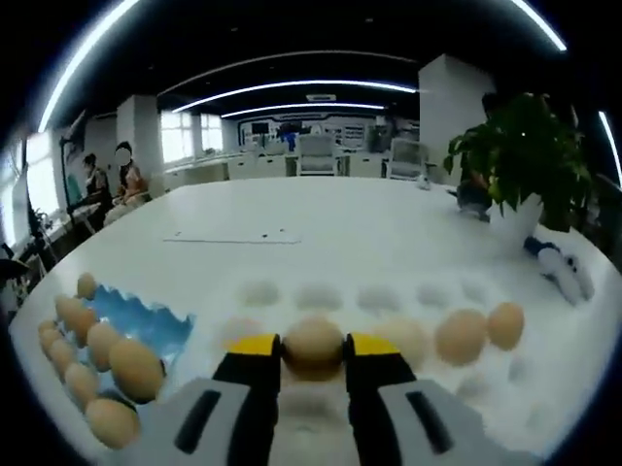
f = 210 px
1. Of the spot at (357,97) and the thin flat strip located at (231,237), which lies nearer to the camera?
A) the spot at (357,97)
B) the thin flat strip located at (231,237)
B) the thin flat strip located at (231,237)
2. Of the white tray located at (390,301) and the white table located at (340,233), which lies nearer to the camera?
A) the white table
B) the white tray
B) the white tray
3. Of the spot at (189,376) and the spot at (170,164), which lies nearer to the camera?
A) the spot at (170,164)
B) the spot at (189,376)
B) the spot at (189,376)
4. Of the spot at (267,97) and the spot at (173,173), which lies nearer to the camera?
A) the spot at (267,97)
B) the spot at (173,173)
B) the spot at (173,173)
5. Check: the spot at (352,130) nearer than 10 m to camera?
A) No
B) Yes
B) Yes
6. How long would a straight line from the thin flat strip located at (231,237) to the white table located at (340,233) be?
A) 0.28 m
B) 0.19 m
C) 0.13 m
B) 0.19 m
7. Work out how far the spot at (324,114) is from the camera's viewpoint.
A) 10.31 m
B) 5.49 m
B) 5.49 m
